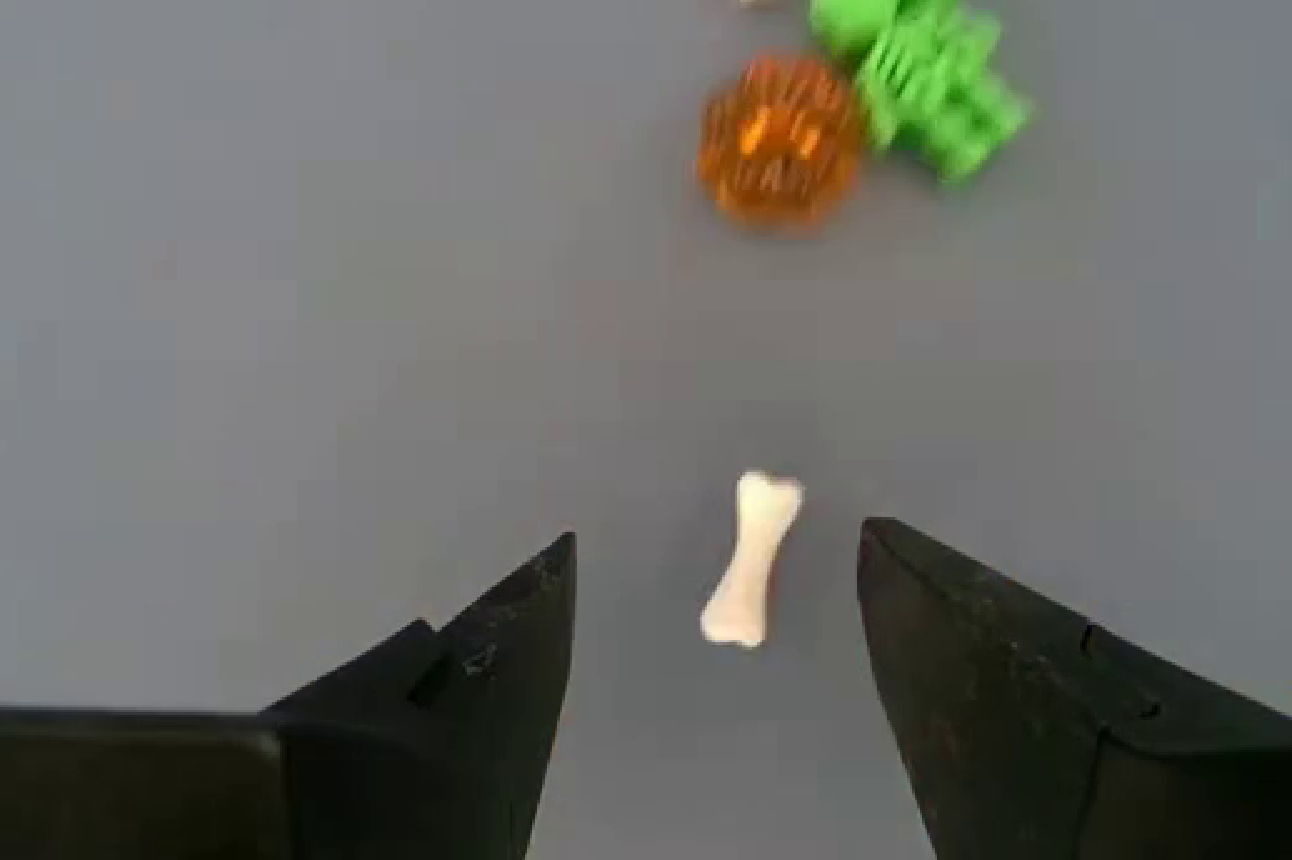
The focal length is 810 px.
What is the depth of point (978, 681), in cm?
7.4
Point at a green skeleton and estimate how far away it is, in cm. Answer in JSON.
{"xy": [918, 61], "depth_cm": 11.4}
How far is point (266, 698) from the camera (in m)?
0.131
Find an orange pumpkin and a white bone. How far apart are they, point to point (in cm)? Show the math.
Orange pumpkin: pixel (780, 141), depth ≈ 11.8 cm
White bone: pixel (748, 563), depth ≈ 11.9 cm
Gap in the image plane ≈ 6.2 cm
Depth gap = 11.9 - 11.8 = 0.1 cm
Total distance = sqrt(gap in the image plane^2 + depth gap^2) = sqrt(6.2^2 + 0.1^2) = 6.2 cm
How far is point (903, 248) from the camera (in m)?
0.122
